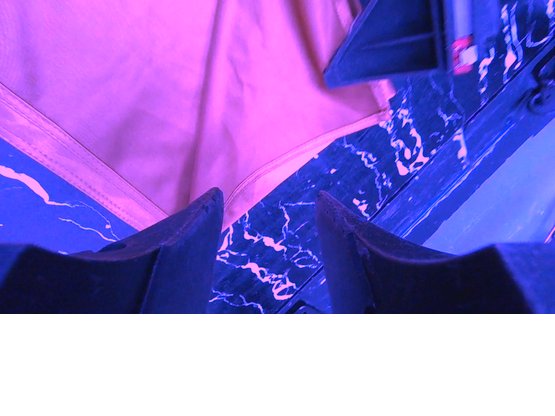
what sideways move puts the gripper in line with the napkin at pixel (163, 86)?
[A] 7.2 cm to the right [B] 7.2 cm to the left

[B]

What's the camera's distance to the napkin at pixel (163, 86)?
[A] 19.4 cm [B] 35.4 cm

[A]

